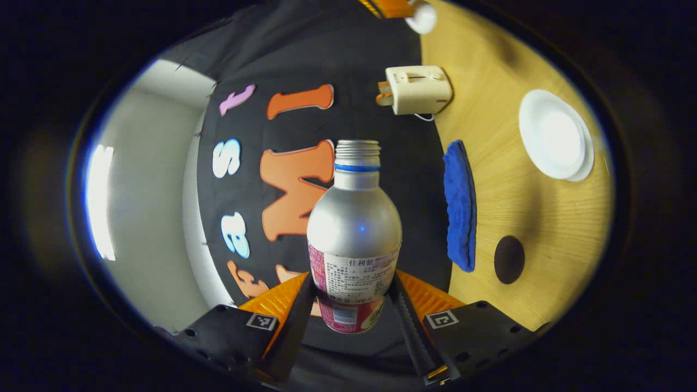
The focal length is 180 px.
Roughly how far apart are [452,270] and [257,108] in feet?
3.66

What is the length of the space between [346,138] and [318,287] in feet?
1.87

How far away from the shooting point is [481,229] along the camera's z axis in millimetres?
303

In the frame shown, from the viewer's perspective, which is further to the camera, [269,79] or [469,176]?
[269,79]

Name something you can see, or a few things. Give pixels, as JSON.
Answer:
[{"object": "silver water bottle", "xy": [353, 234]}]

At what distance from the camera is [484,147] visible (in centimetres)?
26.9

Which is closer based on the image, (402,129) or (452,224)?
(452,224)

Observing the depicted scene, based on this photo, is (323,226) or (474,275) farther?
(474,275)

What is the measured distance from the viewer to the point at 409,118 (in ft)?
1.78

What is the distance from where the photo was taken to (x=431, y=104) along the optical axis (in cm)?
39.1

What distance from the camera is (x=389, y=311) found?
1.712ft

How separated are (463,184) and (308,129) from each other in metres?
0.57

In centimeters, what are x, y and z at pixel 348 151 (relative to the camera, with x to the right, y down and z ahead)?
(0.1, -3.2, 9.7)

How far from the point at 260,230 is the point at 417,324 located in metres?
0.71

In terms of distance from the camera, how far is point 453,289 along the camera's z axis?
0.44 m

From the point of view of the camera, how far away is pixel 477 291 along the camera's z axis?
28.6 cm

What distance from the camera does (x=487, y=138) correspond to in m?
0.25

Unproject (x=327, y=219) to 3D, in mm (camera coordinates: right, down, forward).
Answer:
(-11, 13, 99)
